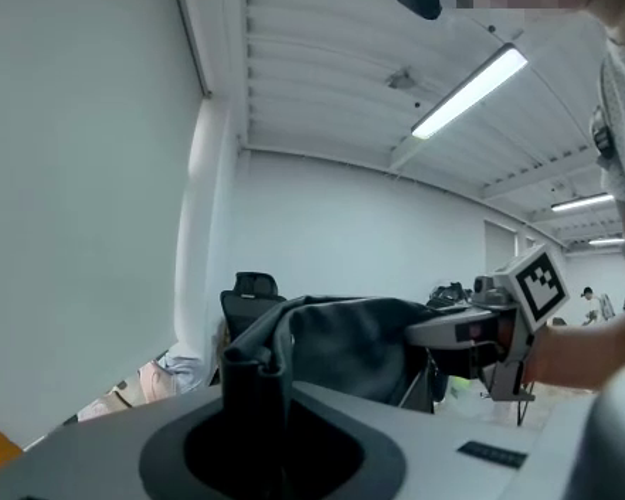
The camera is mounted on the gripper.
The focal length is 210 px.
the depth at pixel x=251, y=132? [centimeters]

about 244 cm

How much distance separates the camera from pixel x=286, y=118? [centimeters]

about 227 cm

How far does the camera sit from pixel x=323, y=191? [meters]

about 2.78 m

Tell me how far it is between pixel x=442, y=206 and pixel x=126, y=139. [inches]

about 154 in

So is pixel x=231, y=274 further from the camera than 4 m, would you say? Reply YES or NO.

NO

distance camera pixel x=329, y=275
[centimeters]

about 267 cm

